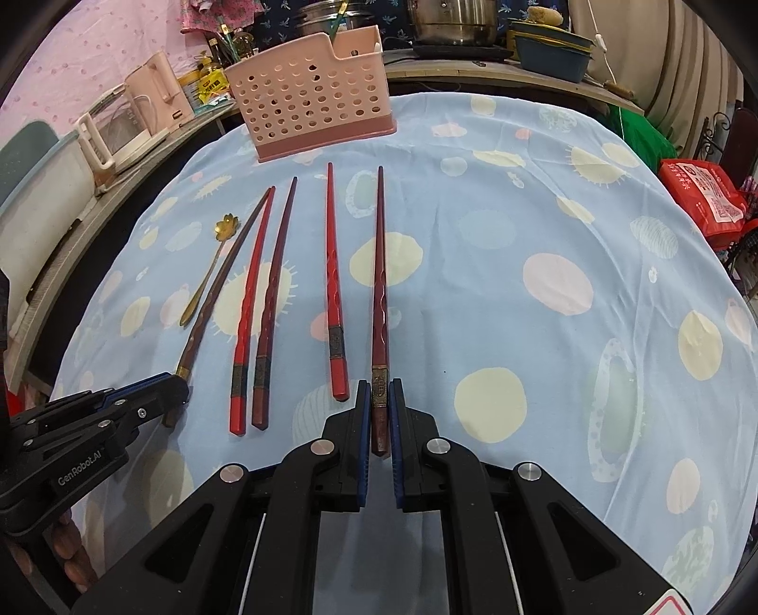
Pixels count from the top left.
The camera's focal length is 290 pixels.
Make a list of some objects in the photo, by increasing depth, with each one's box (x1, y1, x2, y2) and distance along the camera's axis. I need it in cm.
- red chopstick: [371, 166, 389, 456]; 13.6 cm
- red chopstick: [229, 187, 275, 436]; 14.3 cm
- red chopstick: [326, 162, 350, 402]; 14.5 cm
- red chopstick: [252, 177, 298, 430]; 14.7 cm
- gold spoon: [180, 214, 239, 327]; 23.5 cm
- pink plastic basket: [226, 26, 397, 162]; 25.3 cm

